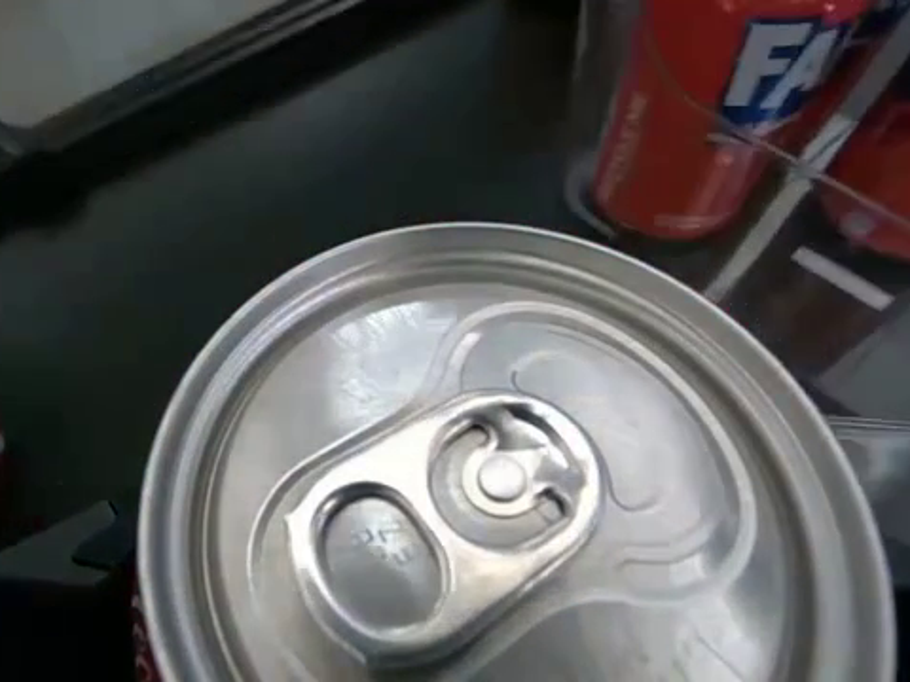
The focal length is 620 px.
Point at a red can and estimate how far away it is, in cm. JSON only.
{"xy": [730, 57], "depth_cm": 19.2}
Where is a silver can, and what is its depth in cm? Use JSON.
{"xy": [655, 508], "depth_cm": 5.2}
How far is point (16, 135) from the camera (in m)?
0.31
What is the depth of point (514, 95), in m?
0.34
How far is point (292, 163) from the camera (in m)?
0.32
